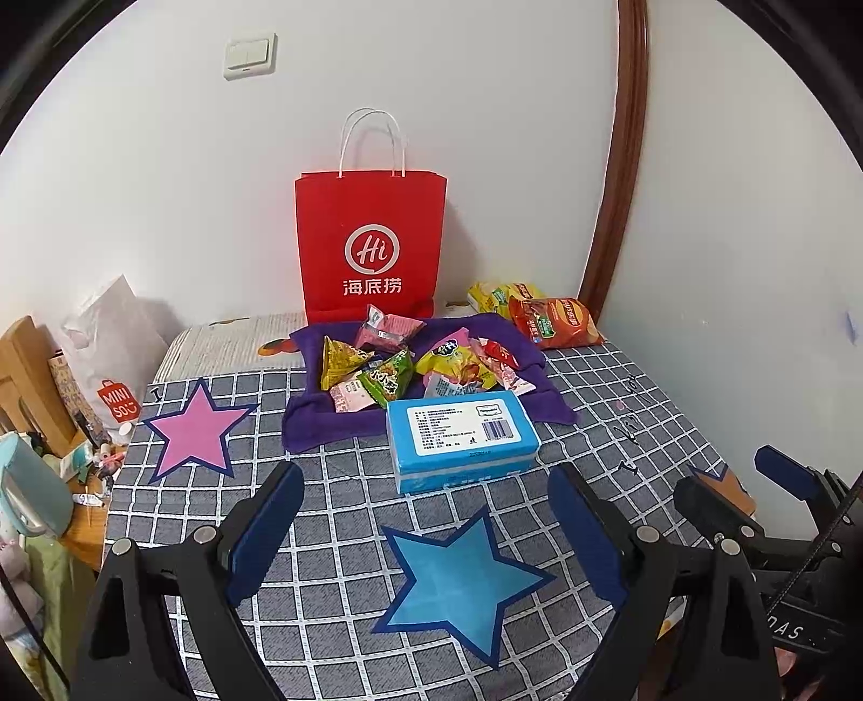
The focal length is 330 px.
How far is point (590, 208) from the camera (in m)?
0.67
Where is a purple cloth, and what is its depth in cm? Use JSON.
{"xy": [310, 422], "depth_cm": 36.6}
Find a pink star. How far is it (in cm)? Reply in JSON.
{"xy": [196, 432], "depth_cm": 36.3}
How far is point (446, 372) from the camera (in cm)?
44.6
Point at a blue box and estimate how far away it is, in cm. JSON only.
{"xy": [445, 441], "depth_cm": 33.1}
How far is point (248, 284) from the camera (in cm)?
55.9
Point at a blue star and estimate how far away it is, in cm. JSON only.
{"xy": [459, 588], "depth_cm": 25.9}
